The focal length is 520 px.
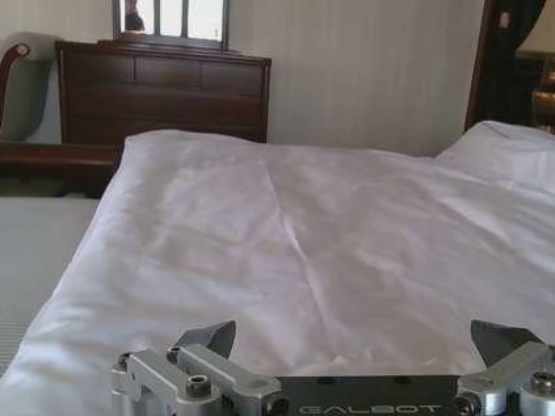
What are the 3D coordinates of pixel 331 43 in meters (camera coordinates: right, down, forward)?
(0.372, -1.119, 3.531)

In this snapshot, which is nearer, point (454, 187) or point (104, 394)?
point (104, 394)

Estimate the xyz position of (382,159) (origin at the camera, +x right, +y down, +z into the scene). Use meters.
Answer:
(0.325, -0.149, 1.578)

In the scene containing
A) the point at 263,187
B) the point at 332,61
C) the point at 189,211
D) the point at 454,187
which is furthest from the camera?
the point at 332,61

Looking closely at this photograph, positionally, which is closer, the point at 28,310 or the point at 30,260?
the point at 28,310

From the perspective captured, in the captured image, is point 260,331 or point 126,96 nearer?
point 260,331

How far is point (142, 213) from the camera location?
927mm

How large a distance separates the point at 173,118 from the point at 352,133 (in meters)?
1.319

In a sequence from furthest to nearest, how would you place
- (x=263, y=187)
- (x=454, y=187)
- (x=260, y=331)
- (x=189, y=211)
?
1. (x=454, y=187)
2. (x=263, y=187)
3. (x=189, y=211)
4. (x=260, y=331)

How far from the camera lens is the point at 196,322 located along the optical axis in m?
0.563

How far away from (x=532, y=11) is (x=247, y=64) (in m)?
2.032

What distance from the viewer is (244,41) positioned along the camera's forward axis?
135.75 inches

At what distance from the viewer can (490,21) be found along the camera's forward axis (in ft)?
11.470

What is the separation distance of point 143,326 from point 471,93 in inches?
142.56

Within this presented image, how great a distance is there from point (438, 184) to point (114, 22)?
2.665m

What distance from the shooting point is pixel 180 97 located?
9.939ft

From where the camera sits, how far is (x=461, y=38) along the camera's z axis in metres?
3.645

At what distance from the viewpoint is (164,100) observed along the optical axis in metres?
3.021

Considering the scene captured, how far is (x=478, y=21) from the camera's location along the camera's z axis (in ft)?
11.889

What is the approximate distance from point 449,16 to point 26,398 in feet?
12.396

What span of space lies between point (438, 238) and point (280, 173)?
46.2 centimetres

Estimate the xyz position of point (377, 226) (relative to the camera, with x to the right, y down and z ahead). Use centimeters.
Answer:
(17.7, 3.3, 90.5)

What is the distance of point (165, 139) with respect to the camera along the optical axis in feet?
4.987
